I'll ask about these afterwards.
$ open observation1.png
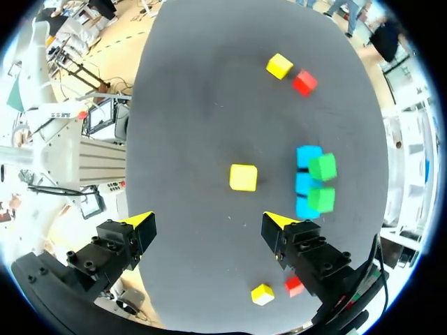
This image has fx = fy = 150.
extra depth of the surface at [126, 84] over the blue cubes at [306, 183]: 33 in
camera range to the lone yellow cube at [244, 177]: 7 in
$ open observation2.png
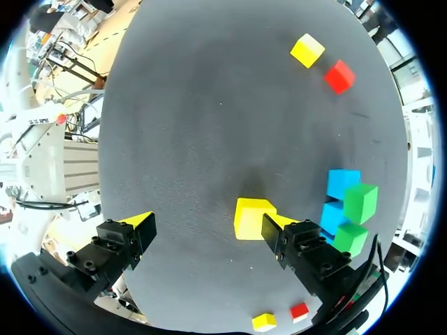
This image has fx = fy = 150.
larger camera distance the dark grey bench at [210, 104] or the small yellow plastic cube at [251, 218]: the dark grey bench
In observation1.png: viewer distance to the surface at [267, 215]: 4 in
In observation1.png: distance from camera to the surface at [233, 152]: 8 in
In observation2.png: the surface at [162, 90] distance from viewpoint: 5 in
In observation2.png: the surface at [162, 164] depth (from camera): 6 in
